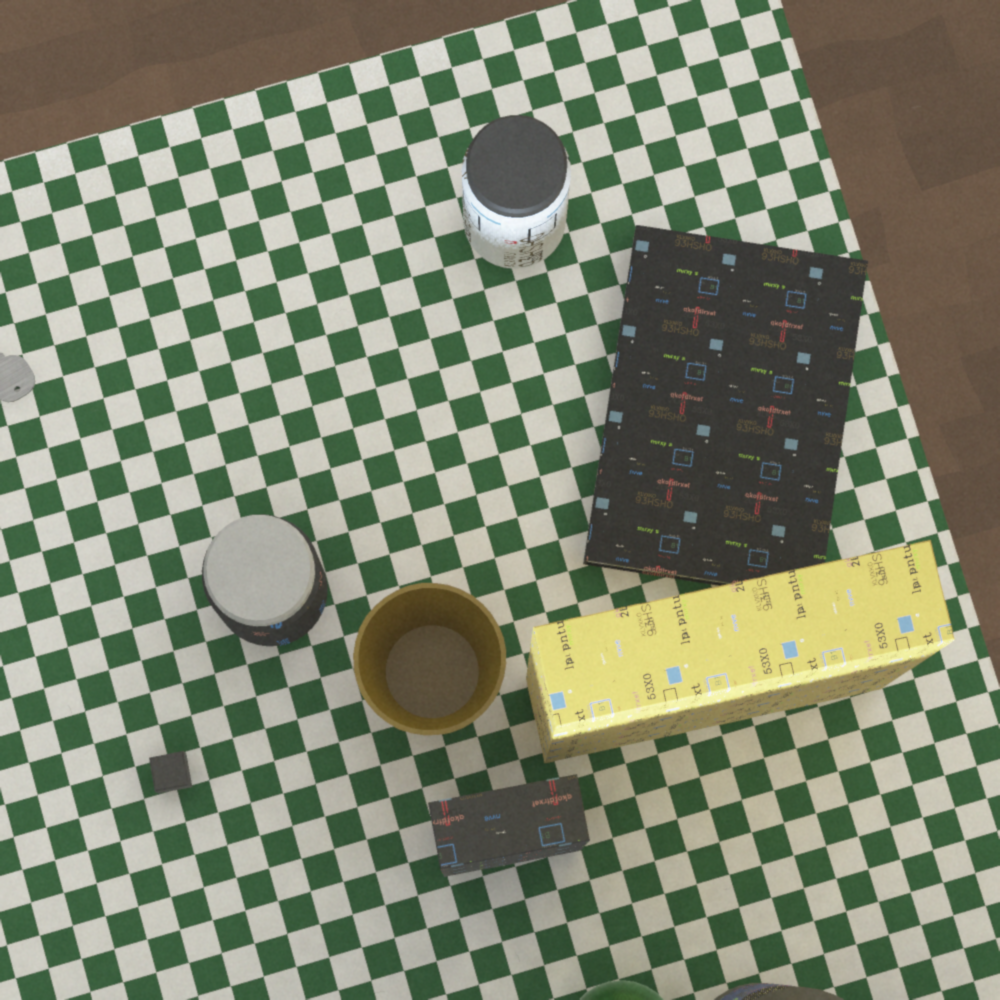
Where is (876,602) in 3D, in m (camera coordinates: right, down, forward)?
(0.193, 0.053, 1.516)

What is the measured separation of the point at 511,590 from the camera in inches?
71.16

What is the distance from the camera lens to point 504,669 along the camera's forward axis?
1.717 meters

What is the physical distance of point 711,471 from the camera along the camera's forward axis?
179.8 centimetres

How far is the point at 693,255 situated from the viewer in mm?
1818

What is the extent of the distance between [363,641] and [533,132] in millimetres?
312

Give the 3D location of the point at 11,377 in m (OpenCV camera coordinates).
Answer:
(-0.302, -0.076, 1.823)

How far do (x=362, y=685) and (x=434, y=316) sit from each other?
0.254 meters

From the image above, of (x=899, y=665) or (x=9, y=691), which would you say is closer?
(x=899, y=665)

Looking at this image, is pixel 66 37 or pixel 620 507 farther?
pixel 66 37

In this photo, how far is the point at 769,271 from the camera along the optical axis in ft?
5.961

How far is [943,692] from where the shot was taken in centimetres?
179.9

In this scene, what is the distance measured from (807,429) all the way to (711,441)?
5.9 centimetres

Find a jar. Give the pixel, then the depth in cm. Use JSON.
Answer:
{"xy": [515, 191], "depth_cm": 170.6}

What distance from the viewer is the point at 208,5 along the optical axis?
2.704 meters

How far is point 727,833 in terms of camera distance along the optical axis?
70.30 inches

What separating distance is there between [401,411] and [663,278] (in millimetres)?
181

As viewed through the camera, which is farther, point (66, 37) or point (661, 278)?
point (66, 37)
